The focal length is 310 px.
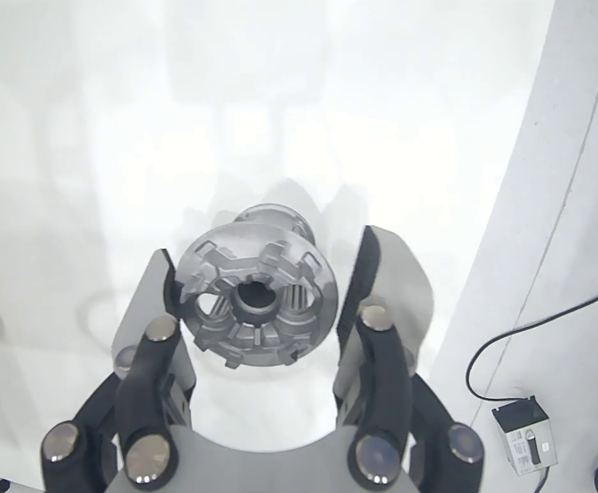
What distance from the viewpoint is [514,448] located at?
34.47 inches

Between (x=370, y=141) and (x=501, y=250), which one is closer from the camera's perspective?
(x=370, y=141)

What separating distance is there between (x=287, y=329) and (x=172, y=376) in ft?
0.156

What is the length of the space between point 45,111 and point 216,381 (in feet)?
0.585

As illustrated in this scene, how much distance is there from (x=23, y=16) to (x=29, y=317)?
0.563 feet

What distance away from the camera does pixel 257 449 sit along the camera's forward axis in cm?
22.0

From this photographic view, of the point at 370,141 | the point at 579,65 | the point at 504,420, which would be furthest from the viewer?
the point at 504,420

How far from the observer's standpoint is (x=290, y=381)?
0.637 ft

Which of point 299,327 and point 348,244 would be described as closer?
point 299,327

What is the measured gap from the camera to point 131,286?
172 mm

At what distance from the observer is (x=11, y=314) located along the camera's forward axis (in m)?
0.185

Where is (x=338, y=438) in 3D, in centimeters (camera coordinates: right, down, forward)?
(0.8, 3.9, 6.3)

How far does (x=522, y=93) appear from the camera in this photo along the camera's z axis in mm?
127

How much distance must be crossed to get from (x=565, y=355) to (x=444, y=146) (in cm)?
98.6

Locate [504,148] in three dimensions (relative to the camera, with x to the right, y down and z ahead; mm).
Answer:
(91, -43, 136)

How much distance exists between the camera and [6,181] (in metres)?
0.149

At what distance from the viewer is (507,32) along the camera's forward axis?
0.117 meters

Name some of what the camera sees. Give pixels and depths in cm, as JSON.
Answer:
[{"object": "small adapter", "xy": [525, 436], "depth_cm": 86.6}]
